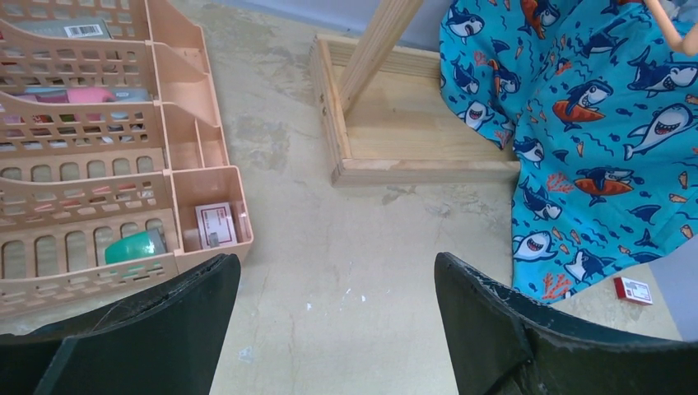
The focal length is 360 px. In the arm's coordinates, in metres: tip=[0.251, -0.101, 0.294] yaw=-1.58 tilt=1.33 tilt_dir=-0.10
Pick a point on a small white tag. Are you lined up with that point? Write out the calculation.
Small white tag: at (86, 30)
Where the gripper would land if it went straight down: (251, 337)
Error right in the picture ~ -0.230 m
Error up in the picture ~ 0.304 m
Picture right, in the arm's axes = (cos(yaw), sin(yaw)) = (cos(-1.58), sin(-1.58)) = (-0.009, -1.000)
Picture up, in the arm's axes = (-sin(yaw), cos(yaw)) = (1.000, -0.009)
Move = error right * picture right + error up * picture up = -0.230 * (-0.009, -1.000) + 0.304 * (1.000, -0.009) = (0.306, 0.227) m
Target = tip + move = (0.251, -0.101) + (0.306, 0.227) = (0.557, 0.126) m
Distance to move = sqrt(0.306**2 + 0.227**2) = 0.381 m
Lined up (within 0.02 m)? 0.381 >= 0.02, so no
